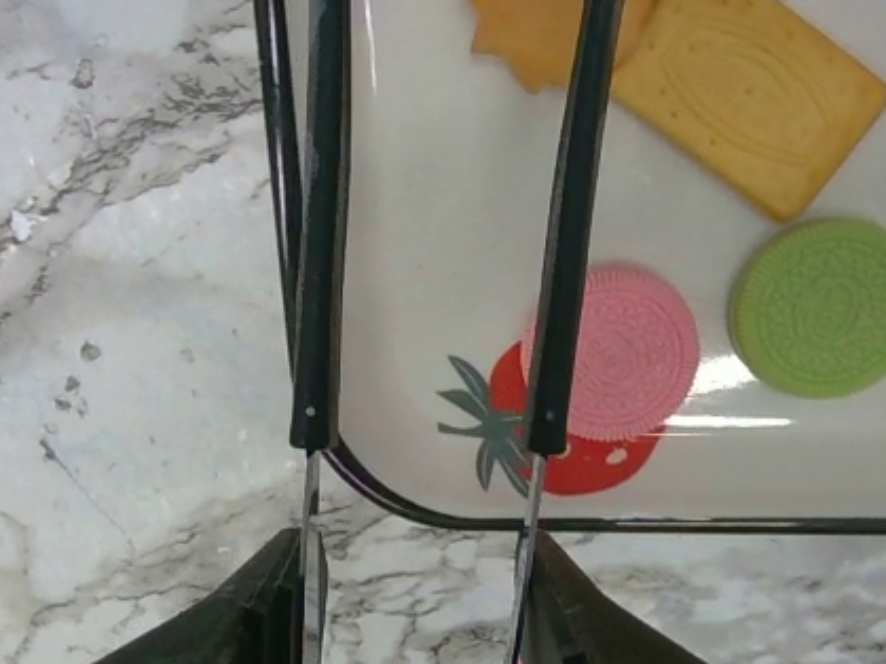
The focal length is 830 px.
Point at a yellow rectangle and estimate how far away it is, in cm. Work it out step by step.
Location: (747, 79)
Edges: (650, 13), (842, 159)
Apparent size = sqrt((842 - 650)^2 + (159 - 13)^2) = 241 px
Actual size ≈ 5.4 cm
Distance = focal length * actual size / apparent size = 830 * 5.4 / 241 = 18.6 cm
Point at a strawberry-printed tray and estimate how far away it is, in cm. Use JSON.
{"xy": [407, 244], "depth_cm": 21.1}
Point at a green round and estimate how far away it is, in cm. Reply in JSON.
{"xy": [829, 307], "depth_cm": 19.9}
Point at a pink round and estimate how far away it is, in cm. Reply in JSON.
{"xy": [629, 352], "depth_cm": 21.0}
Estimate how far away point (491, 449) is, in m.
0.23
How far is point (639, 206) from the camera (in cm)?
20.2
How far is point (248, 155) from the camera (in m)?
0.21
